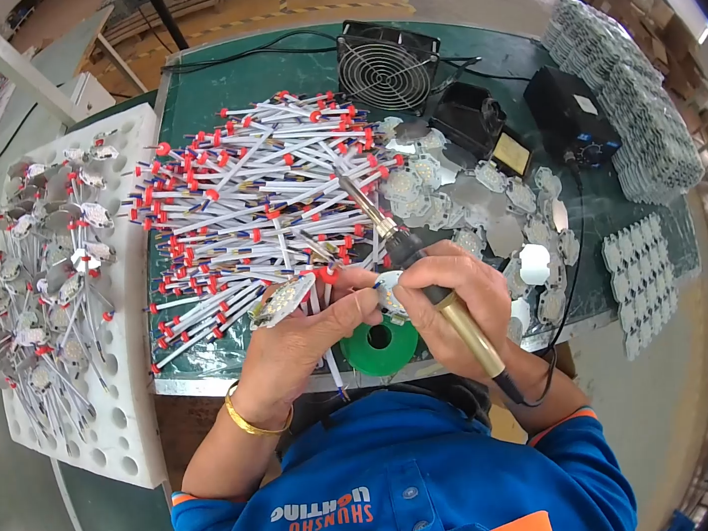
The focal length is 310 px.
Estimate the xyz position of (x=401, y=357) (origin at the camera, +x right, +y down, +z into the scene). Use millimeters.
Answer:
(43, 80, 263)

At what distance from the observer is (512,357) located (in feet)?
0.758

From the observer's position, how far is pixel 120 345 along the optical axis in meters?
0.276

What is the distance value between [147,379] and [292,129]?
13.87 inches

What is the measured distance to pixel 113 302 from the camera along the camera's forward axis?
28.8cm

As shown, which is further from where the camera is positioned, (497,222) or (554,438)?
(497,222)

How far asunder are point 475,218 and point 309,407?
14.28 inches

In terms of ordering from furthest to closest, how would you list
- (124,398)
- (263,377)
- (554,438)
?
(124,398), (554,438), (263,377)

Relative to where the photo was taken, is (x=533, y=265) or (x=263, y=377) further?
(x=533, y=265)

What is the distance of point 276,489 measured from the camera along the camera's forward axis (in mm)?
228

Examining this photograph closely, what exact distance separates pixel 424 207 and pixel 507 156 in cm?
15.8

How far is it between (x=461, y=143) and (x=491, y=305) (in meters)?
0.287

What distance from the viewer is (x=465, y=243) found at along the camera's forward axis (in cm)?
35.9

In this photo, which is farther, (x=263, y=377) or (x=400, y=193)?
(x=400, y=193)

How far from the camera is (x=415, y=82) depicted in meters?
0.327

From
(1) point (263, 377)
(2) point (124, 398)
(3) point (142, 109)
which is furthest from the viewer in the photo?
(3) point (142, 109)

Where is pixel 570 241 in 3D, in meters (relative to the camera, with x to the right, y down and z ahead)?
(0.317, -0.034, 0.365)

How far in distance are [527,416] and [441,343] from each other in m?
0.201

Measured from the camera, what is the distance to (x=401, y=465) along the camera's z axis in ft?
0.775

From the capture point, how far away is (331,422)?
0.379 m

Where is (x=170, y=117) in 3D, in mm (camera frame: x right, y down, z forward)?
(-285, -243, 388)

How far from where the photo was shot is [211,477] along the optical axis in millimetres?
212

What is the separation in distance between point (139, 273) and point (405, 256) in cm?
33.1
